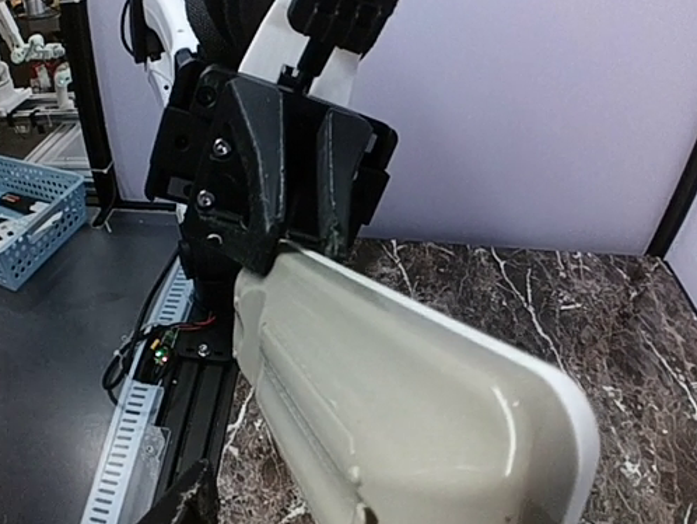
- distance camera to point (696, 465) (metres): 0.451
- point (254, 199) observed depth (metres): 0.135
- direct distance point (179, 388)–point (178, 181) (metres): 0.378
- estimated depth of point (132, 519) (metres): 0.071
